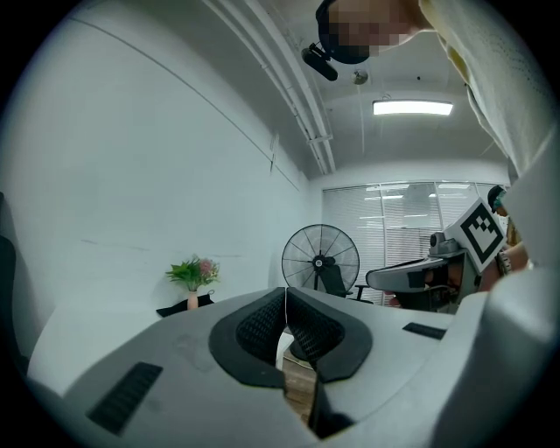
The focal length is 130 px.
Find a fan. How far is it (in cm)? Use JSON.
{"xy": [319, 257], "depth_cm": 124.4}
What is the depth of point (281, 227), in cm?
159.6
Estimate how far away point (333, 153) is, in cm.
249.8
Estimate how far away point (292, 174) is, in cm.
196.0
